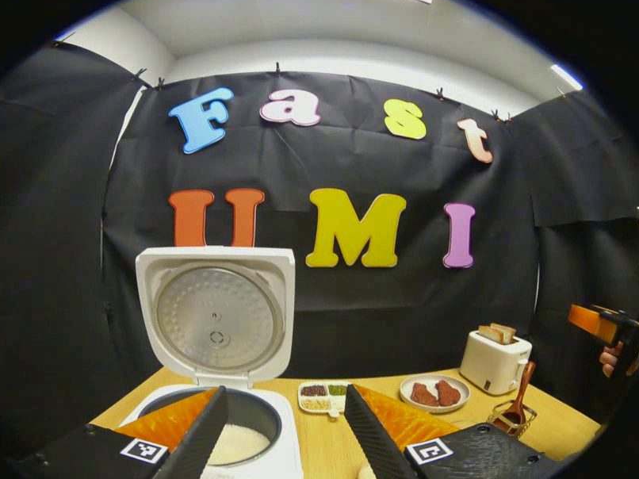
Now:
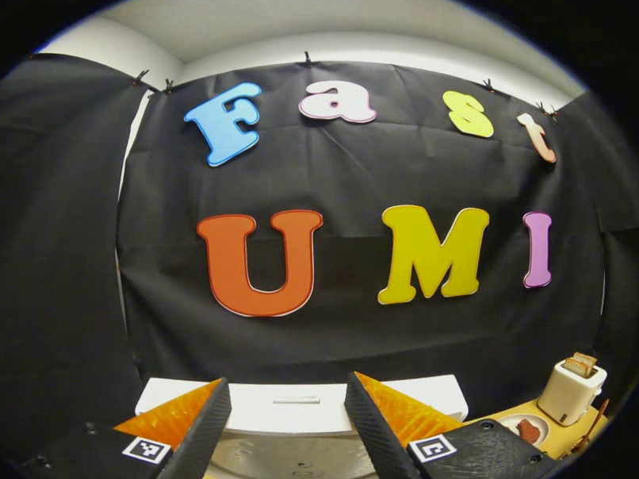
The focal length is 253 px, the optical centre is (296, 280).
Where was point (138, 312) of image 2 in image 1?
[113, 266]
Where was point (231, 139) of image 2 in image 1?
[204, 133]
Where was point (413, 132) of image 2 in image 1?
[347, 134]
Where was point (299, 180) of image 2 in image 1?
[250, 167]
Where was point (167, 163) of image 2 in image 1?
[151, 148]
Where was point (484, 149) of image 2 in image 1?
[411, 148]
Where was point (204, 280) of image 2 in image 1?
[170, 239]
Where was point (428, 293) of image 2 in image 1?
[349, 261]
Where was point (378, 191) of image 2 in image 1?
[310, 177]
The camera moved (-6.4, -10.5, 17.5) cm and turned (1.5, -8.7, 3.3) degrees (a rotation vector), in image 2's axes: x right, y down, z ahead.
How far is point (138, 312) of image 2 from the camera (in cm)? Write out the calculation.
In image 1: (113, 266)
Lens distortion: too large to triangulate
Depth ~ 61.1 cm
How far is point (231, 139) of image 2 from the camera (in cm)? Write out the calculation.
In image 1: (204, 133)
Lens distortion: too large to triangulate
Depth ~ 57.6 cm
